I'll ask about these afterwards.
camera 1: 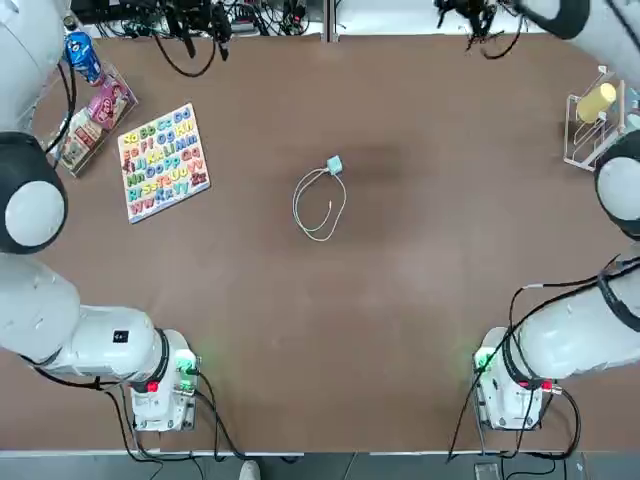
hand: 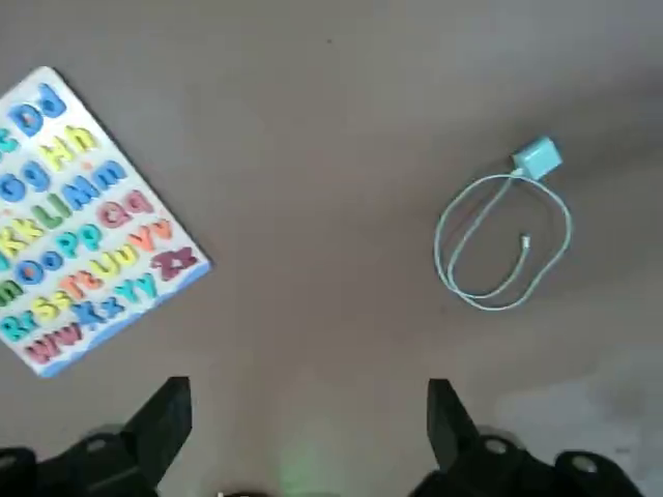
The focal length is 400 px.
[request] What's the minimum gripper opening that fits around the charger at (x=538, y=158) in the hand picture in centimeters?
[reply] Approximately 19.7 centimetres.
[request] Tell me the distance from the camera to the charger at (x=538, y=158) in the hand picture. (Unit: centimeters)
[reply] Estimated at 51.4 centimetres.
